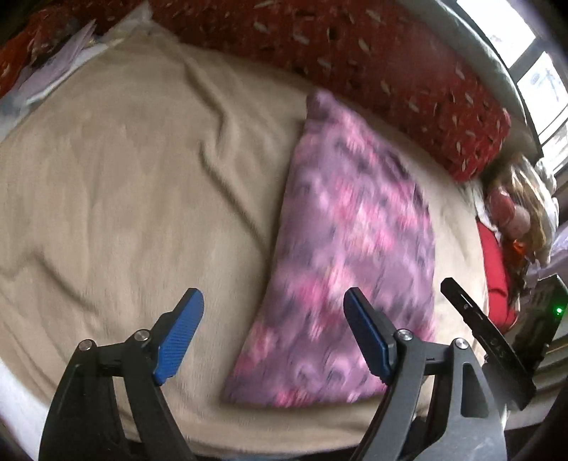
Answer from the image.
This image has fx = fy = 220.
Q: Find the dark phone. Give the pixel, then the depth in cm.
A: I don't see the dark phone anywhere in the frame.
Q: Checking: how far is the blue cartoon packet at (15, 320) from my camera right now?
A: I can't see the blue cartoon packet here.
